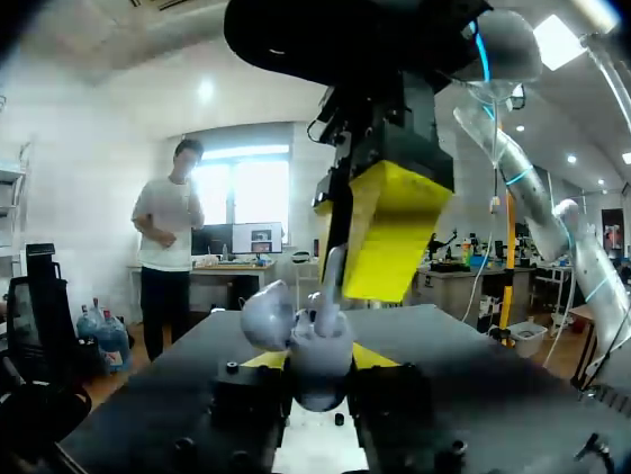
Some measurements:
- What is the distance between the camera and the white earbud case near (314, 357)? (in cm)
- 8.6 cm
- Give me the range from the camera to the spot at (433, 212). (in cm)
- 6.1 cm
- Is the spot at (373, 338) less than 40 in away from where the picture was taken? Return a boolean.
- true
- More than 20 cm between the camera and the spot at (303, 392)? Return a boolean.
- false
